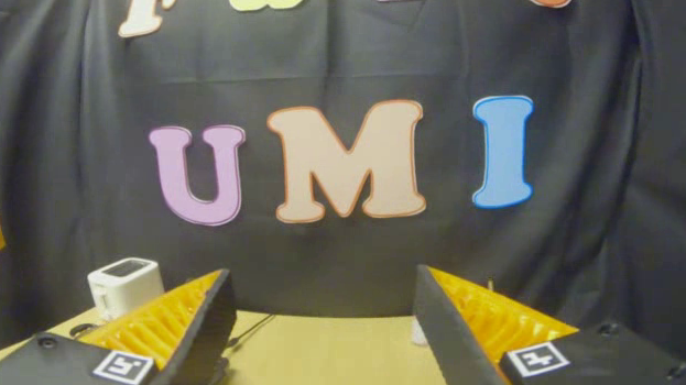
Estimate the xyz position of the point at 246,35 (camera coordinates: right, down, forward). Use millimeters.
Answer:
(-251, -454, 805)

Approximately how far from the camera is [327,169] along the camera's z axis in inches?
33.29

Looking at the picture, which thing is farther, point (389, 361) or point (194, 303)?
point (389, 361)

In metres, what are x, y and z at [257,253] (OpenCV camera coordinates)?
(-0.222, 0.189, 0.906)

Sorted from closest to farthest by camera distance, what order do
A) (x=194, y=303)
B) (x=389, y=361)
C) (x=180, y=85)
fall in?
1. (x=194, y=303)
2. (x=389, y=361)
3. (x=180, y=85)

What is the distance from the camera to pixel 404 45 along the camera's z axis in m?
0.775

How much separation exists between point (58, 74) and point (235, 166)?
2.248ft

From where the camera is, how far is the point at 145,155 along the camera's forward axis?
33.81 inches

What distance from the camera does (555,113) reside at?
2.477 ft

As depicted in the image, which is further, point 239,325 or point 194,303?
point 239,325

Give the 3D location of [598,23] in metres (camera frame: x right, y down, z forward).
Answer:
(0.725, -0.474, 0.678)

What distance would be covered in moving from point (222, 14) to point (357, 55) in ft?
1.303

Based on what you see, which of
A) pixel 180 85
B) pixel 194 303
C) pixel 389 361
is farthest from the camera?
pixel 180 85

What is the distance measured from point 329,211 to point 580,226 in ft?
2.198

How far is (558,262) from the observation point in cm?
81.9

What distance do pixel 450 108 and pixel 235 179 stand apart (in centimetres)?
56.6

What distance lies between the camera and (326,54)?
2.619 feet

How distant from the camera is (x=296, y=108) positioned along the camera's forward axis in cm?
82.6

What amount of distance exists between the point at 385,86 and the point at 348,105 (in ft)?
0.339

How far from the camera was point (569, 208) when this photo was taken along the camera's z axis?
0.785 metres

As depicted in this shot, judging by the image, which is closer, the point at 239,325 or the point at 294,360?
the point at 294,360

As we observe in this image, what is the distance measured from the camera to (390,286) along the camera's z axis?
2.947 ft

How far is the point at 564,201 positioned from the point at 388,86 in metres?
0.565
